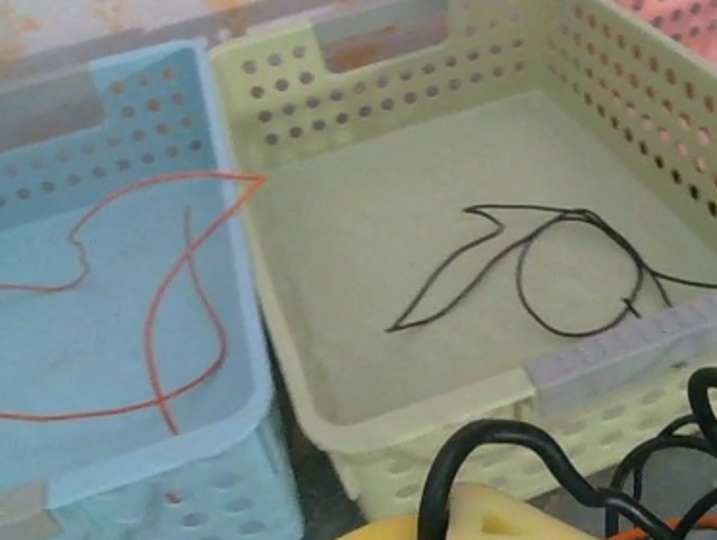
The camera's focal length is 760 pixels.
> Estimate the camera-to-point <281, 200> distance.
About 442 millimetres
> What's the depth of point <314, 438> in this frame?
About 213 millimetres
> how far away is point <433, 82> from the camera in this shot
About 464 millimetres
